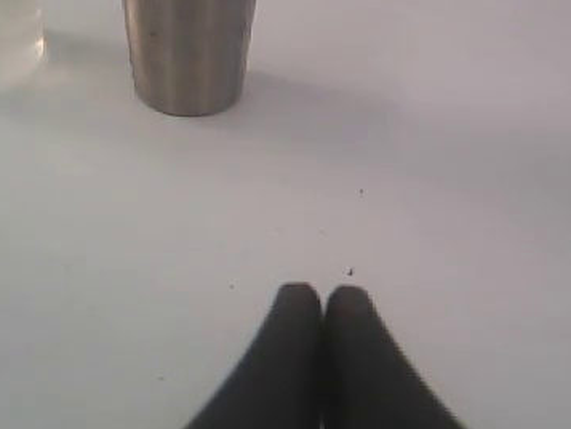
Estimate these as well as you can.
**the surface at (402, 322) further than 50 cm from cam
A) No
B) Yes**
A)

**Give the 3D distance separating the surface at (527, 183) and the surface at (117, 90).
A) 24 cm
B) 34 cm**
A)

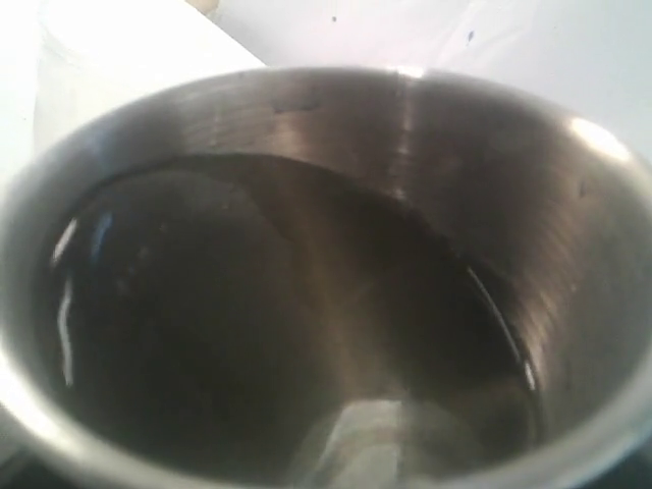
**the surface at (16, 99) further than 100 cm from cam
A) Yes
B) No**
B)

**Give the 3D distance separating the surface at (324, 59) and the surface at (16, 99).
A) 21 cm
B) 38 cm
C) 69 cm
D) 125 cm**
B)

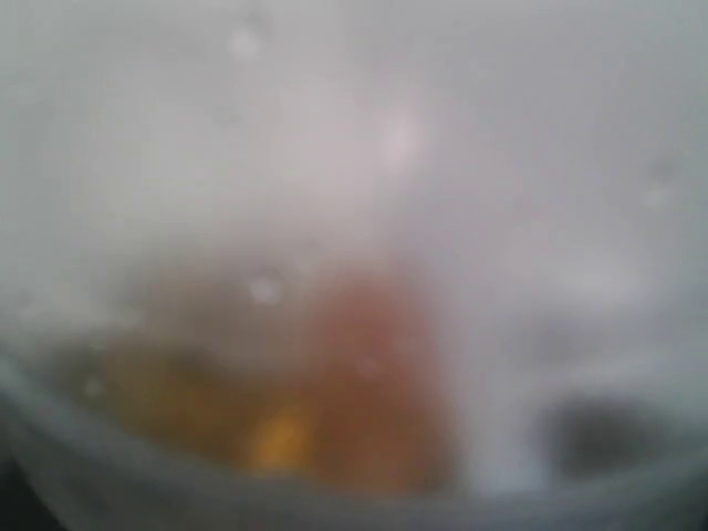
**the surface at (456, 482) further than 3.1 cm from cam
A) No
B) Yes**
B)

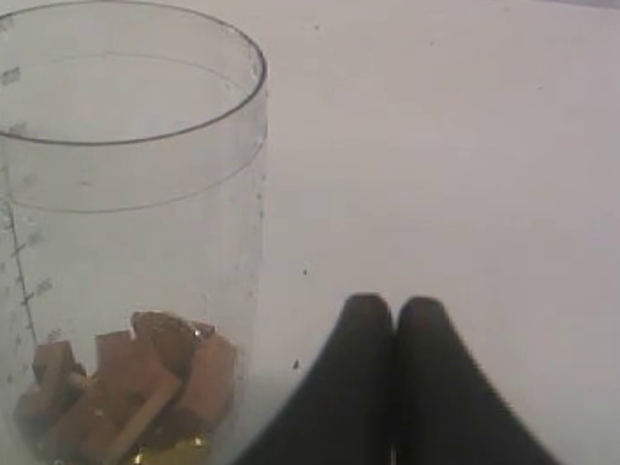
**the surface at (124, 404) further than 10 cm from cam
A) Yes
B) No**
A)

